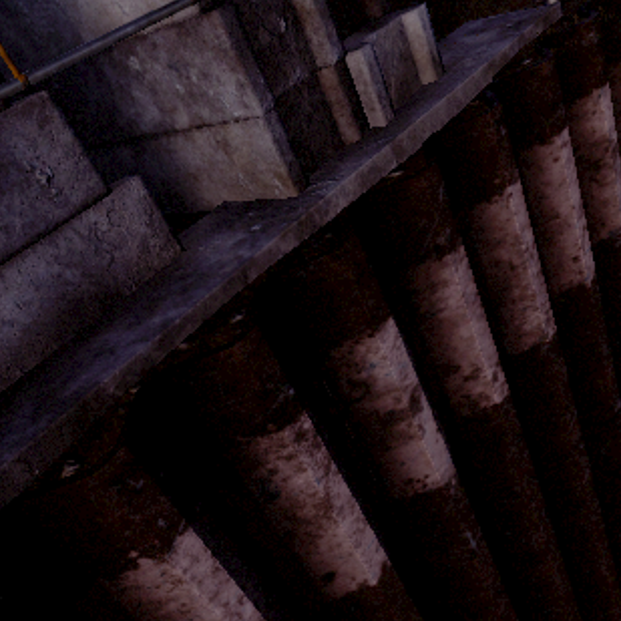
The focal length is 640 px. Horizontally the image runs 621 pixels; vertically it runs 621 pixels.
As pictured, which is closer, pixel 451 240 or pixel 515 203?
pixel 451 240

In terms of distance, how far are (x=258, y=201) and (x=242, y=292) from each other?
0.61 meters

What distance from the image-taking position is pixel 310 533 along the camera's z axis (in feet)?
7.62

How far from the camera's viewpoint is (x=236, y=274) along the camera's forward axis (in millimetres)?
2216

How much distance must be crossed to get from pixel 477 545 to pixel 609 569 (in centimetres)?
191

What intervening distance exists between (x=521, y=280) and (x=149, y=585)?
2.08 m

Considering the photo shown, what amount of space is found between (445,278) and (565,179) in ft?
3.40

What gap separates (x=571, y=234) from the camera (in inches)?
129

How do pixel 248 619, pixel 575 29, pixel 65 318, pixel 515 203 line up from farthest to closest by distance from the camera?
pixel 575 29
pixel 515 203
pixel 65 318
pixel 248 619

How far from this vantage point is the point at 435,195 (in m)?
2.43

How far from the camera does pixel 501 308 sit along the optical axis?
3083 millimetres

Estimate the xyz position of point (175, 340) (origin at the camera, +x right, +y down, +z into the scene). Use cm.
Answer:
(-42, 10, 210)

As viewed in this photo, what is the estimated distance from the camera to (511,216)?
283cm

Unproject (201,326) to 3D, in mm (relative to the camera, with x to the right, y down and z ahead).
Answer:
(-345, 52, 2139)

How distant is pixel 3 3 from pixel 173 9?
124 cm

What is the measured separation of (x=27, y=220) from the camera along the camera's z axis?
2149 millimetres

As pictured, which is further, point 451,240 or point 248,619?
point 451,240

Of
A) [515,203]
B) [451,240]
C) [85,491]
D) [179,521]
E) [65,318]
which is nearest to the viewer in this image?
[85,491]

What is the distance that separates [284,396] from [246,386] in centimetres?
14

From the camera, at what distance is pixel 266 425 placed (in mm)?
2050

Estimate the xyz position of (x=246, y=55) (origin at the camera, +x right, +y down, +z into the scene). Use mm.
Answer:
(-217, -900, 2305)

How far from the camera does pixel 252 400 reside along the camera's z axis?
1999mm

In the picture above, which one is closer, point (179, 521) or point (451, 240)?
point (179, 521)
